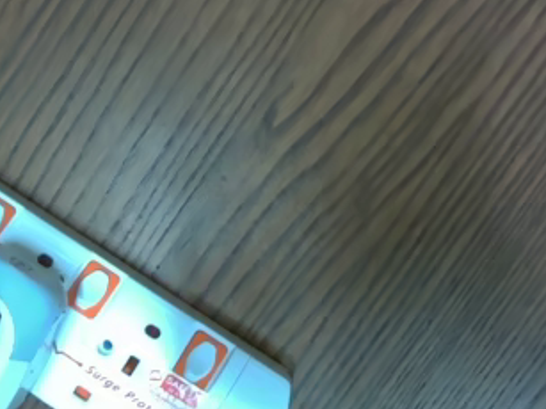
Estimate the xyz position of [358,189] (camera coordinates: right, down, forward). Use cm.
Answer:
(3.6, -0.6, 25.9)

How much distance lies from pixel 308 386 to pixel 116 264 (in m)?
0.101

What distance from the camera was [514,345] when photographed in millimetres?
260

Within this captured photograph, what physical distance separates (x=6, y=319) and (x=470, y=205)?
0.639 feet

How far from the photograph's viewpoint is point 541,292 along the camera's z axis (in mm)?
260

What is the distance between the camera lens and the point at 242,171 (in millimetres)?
257

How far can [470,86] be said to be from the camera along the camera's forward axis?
0.852 ft

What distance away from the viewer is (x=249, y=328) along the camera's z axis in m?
0.257

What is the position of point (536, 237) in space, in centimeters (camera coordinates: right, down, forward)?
(11.1, 1.5, 26.0)

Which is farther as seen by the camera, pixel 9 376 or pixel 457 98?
pixel 457 98

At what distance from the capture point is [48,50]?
0.256 metres

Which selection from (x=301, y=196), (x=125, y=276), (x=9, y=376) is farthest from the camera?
(x=301, y=196)

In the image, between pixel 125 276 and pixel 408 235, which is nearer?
pixel 125 276

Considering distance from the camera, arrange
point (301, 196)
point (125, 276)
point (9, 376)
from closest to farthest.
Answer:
1. point (9, 376)
2. point (125, 276)
3. point (301, 196)

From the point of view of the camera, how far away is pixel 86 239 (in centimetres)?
25.5

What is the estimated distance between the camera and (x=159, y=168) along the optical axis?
0.843 ft

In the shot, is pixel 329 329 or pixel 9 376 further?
pixel 329 329

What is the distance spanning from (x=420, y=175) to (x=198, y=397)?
134mm

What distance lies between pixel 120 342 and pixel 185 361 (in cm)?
2.8

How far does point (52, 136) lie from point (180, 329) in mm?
106

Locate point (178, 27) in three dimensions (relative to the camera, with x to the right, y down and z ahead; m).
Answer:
(-0.042, -0.078, 0.257)

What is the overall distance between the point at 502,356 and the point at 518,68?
12.3cm

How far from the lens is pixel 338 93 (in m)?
0.259
